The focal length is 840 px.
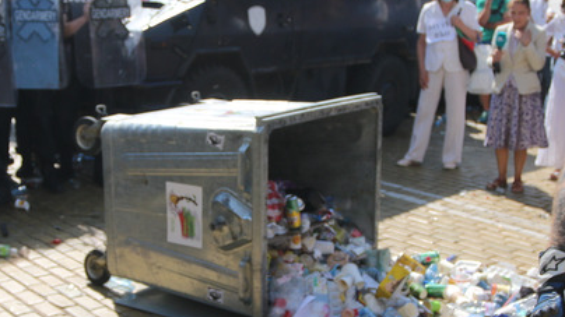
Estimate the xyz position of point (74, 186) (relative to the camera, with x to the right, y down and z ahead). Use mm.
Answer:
(-2049, 276, 8187)

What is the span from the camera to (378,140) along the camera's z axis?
529 cm

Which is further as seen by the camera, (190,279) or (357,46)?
(357,46)

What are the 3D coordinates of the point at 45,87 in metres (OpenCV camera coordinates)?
(-2.09, -0.63, 7.37)

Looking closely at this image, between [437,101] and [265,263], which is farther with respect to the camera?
[437,101]

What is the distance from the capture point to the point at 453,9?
8.65 meters

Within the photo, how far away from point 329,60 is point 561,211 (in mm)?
7367

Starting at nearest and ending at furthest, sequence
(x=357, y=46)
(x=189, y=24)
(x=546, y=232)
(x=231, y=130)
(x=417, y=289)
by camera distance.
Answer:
(x=231, y=130), (x=417, y=289), (x=546, y=232), (x=189, y=24), (x=357, y=46)

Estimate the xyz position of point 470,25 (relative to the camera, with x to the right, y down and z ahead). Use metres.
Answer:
(1.89, -1.33, 8.64)

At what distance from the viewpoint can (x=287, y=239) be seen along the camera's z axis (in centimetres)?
492

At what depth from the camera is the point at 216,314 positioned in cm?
499

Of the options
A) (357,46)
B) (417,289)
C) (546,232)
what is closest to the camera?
(417,289)

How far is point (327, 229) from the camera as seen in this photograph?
5189mm

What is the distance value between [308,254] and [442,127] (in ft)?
24.4

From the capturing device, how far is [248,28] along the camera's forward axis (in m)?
8.72

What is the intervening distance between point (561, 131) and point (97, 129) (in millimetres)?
4428

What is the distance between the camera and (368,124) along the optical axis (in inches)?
209

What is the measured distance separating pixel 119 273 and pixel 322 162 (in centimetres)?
154

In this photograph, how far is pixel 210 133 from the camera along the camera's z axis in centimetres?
445

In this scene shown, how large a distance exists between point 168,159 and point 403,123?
7795 millimetres

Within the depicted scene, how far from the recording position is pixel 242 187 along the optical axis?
171 inches

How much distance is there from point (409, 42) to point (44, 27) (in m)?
5.27

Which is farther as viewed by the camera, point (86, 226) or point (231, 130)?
point (86, 226)
